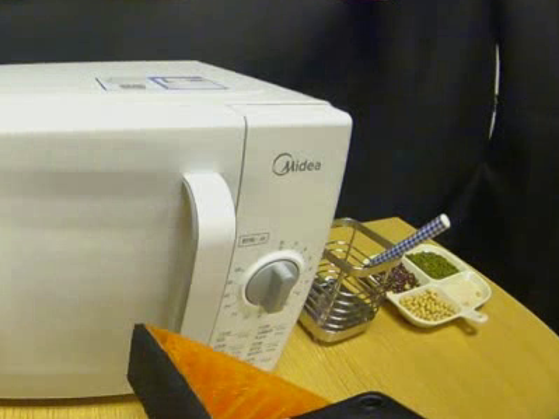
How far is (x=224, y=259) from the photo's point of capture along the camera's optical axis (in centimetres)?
21.2

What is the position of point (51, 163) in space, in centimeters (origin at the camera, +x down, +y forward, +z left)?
(-2.2, 17.3, 9.8)

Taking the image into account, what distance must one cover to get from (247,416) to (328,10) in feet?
2.213

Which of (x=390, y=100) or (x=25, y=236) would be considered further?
(x=390, y=100)

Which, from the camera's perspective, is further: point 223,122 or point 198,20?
point 198,20

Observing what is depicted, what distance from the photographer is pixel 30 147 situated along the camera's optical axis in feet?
0.540

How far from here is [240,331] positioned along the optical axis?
0.292 meters

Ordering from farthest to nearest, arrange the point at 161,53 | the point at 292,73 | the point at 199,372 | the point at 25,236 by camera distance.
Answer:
the point at 292,73 → the point at 161,53 → the point at 25,236 → the point at 199,372

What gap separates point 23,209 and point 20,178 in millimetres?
18

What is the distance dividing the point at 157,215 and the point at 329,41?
1.825ft

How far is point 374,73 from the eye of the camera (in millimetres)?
723

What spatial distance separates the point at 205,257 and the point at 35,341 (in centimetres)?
12.0

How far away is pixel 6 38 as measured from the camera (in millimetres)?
433

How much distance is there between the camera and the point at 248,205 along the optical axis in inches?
9.25

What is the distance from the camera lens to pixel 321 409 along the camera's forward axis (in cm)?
10.3

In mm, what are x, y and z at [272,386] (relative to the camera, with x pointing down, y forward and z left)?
(56, 123, -4)

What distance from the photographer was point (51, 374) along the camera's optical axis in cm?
24.6
